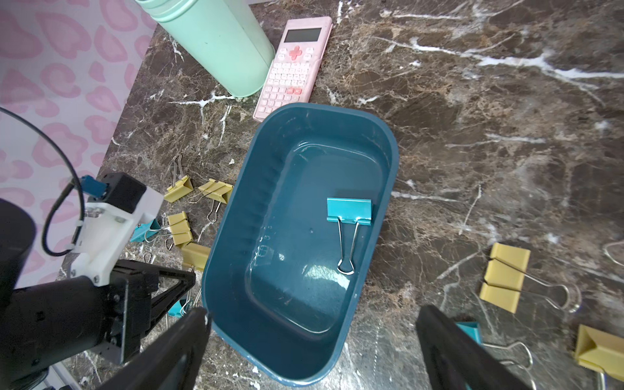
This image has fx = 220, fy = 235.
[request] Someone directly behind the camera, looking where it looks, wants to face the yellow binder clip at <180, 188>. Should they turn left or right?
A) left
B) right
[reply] A
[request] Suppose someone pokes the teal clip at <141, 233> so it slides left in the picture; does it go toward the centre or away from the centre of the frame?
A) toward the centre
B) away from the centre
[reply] B
